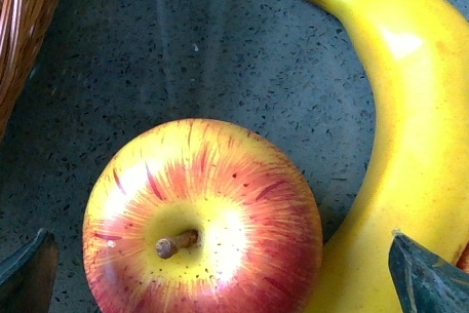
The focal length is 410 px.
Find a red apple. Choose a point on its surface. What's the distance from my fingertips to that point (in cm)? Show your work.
Where the fingertips would meet: at (217, 245), depth ≈ 10.2 cm
Red apple: at (201, 231), depth ≈ 11.3 cm
Ahead = object depth - fingertip depth = 11.3 - 10.2 = 1.1 cm
Right of the fingertips ≈ -0.3 cm
Down from the fingertips ≈ -0.2 cm
Distance = √(ahead² + right² + down²) = √(1.1² + (-0.3)² + (-0.2)²) = 1.2 cm
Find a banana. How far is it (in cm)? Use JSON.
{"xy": [434, 159], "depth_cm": 13.5}
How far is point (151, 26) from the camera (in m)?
0.192
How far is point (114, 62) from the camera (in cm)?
18.9
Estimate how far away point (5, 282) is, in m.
0.077
